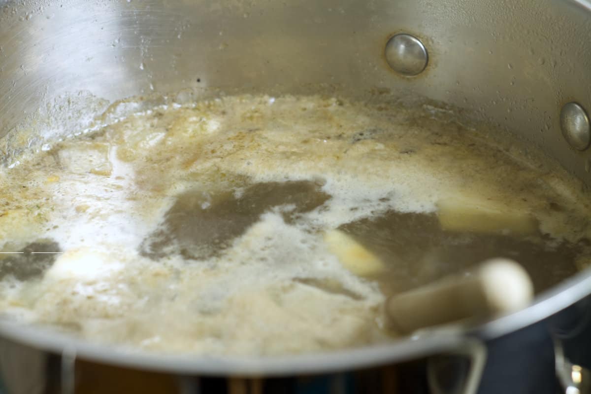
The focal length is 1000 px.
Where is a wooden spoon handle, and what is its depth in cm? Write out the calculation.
Pixel: (463, 296)
Opposite edges: (387, 315), (530, 280)
Size in the image = √((530 - 387)² + (315 - 280)²) = 147 px
Physical size ≈ 4.4 cm
Distance from the camera = focal length · physical size / size in the image = 1000 · 4.4 / 147 = 29.9 cm
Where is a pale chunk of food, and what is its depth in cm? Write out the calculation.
Pixel: (484, 216)
Opposite edges: (438, 209), (537, 224)
Size in the image = √((537 - 438)² + (224 - 209)²) = 100 px
Physical size ≈ 4.1 cm
Distance from the camera = focal length · physical size / size in the image = 1000 · 4.1 / 100 = 41.0 cm
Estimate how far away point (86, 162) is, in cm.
44.2
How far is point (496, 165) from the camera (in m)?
0.433
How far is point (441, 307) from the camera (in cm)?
30.4
